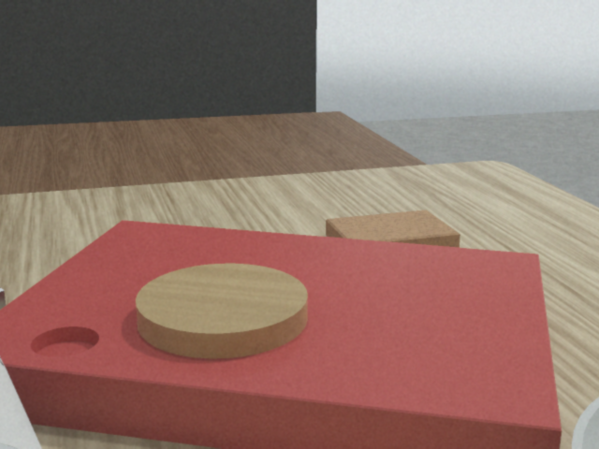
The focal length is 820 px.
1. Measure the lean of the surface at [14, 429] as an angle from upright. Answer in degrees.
45
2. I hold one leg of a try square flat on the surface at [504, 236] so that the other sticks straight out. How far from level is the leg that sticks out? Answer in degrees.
90
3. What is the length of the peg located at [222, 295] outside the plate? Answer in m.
0.008
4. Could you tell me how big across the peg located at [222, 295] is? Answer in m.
0.055
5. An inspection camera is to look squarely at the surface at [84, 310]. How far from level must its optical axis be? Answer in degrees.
90
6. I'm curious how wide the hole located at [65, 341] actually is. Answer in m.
0.020
